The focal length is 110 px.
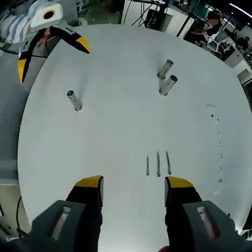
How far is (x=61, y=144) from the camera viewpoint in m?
0.210

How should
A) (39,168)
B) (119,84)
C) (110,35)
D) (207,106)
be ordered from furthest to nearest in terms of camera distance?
(110,35)
(207,106)
(119,84)
(39,168)

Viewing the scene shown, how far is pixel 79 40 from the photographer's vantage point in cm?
17.7

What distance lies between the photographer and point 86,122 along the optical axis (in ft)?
0.760

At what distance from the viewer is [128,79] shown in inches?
10.96

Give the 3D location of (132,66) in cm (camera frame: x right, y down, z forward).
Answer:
(1.7, -17.6, 29.5)

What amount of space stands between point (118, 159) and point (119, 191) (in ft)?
0.229

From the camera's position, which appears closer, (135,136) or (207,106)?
(135,136)

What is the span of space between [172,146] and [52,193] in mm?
300

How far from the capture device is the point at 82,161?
0.208 meters

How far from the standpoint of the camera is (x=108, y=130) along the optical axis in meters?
0.233

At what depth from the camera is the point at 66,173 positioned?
0.639ft

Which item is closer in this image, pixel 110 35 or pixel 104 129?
pixel 104 129

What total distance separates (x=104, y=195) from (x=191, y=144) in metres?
0.242

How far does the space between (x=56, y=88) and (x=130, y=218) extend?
36.6cm

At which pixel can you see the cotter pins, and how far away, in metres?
[158,164], 0.226 metres

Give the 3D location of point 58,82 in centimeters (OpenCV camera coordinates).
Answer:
(-19.0, -12.3, 25.1)

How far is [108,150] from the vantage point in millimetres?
221

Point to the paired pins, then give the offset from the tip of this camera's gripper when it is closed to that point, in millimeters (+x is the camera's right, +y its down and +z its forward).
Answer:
[168,85], offset (94, -161, 117)
